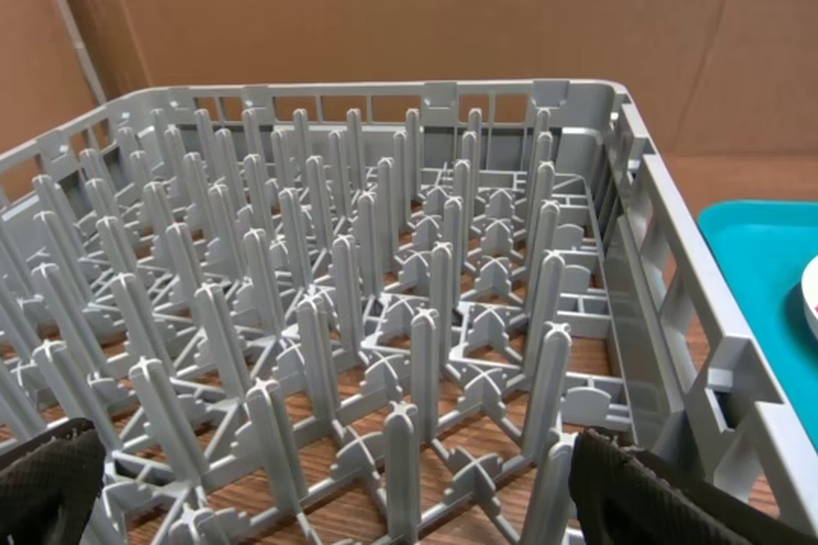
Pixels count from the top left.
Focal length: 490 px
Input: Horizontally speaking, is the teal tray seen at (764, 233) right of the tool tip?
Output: yes
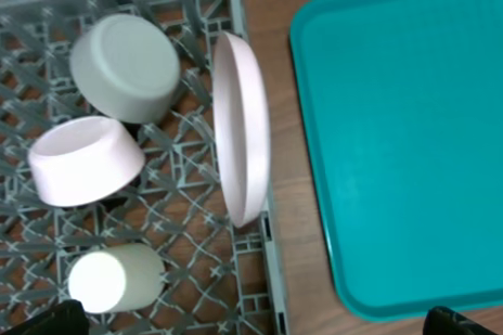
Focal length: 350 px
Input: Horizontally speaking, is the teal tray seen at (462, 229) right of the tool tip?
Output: yes
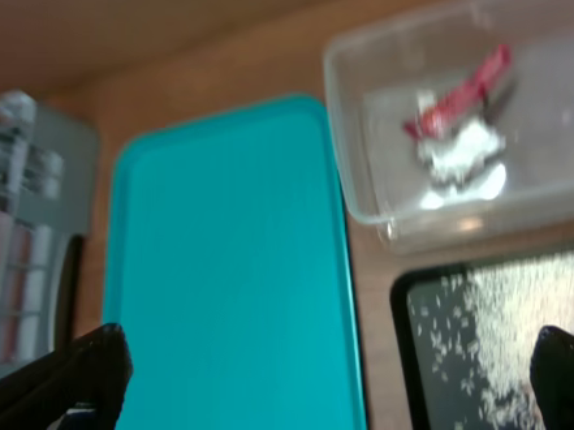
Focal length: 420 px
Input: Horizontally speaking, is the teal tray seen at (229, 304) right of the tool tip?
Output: no
